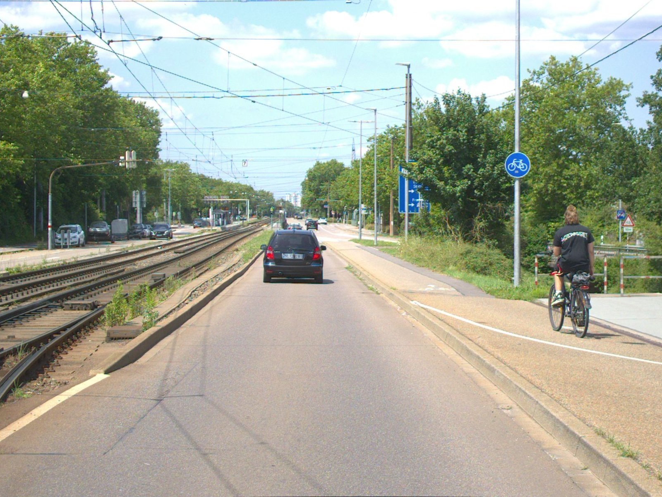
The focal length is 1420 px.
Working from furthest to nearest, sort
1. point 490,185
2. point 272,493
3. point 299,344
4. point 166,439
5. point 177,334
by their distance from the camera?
point 490,185
point 177,334
point 299,344
point 166,439
point 272,493

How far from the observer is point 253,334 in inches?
815

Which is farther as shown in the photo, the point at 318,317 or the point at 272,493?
the point at 318,317

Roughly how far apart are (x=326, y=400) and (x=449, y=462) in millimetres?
3564

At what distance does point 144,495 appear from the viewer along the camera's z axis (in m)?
7.94

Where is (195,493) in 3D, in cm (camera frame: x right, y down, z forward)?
(-76, 137, 802)

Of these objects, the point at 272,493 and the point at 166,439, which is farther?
the point at 166,439

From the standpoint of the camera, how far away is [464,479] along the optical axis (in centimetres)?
859

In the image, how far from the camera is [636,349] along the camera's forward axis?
17.7 meters

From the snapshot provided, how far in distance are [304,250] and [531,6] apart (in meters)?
10.6

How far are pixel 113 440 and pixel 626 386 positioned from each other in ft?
16.9

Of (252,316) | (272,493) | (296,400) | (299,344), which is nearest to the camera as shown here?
(272,493)

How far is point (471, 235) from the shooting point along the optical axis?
50226mm

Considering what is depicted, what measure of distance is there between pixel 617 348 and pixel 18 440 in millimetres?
9742

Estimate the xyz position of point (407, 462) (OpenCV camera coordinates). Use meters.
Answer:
(0.50, 1.39, 9.27)

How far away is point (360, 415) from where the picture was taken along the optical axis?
11.5m

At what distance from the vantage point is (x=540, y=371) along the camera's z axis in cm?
1403

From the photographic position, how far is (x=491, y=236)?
50.6 m

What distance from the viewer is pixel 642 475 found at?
8.04 meters

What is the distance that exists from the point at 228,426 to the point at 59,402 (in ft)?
5.73

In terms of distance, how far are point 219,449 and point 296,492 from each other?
67.4 inches

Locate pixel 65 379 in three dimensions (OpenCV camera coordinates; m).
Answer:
(-2.69, 1.32, 14.45)

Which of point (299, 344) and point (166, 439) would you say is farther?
point (299, 344)
